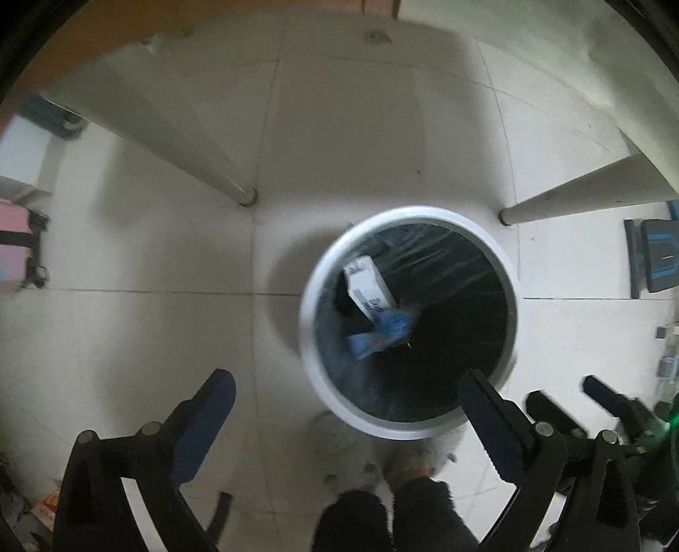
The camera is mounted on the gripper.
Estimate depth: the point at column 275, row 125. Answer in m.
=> 0.518 metres.
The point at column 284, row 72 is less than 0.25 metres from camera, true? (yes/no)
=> No.
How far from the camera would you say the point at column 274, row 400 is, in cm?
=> I'd estimate 50.7 centimetres.
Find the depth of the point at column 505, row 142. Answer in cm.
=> Around 54.3 centimetres.
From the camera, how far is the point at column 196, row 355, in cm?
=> I'd say 50.1 centimetres.
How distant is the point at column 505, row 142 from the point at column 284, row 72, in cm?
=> Estimated: 57.9 centimetres.
